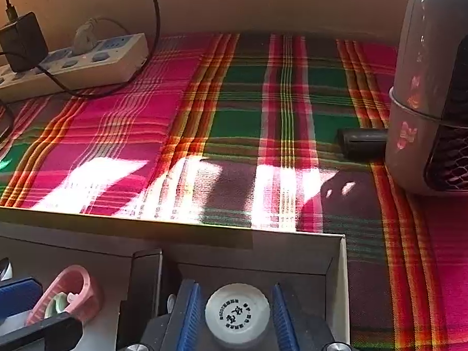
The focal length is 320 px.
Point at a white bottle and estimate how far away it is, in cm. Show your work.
Position in the image: (237, 315)
Opposite edges: (219, 287), (257, 342)
Apparent size = √((257 - 219)² + (342 - 287)²) = 67 px
Actual size ≈ 2.7 cm
Depth = focal length · actual size / apparent size = 320 · 2.7 / 67 = 12.9 cm
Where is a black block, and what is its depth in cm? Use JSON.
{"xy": [145, 288], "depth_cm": 12.4}
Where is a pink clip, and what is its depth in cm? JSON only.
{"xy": [69, 296], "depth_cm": 13.4}
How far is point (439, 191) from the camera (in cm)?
16.1
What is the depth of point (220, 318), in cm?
12.3
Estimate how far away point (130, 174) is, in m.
0.20
